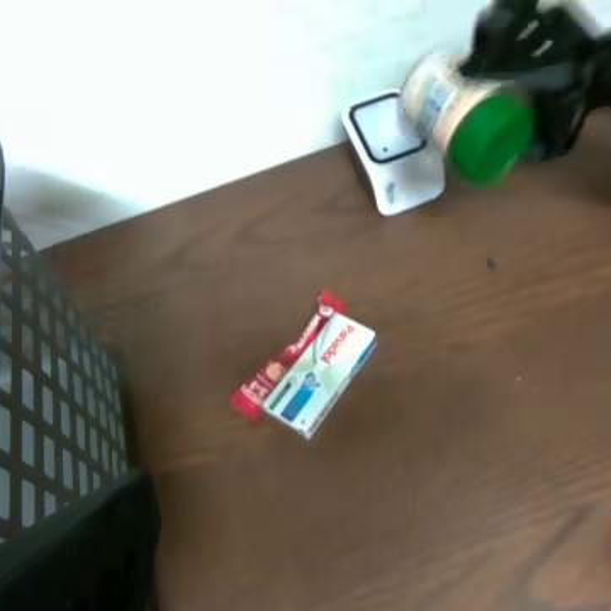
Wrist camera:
fingertip plane to the bottle at (462, 117):
33 centimeters.
the bottle at (462, 117) left or right of hand:
Right.
in-hand camera vertical offset from the gripper's centerline to the bottle at (462, 117):
2 centimeters up.
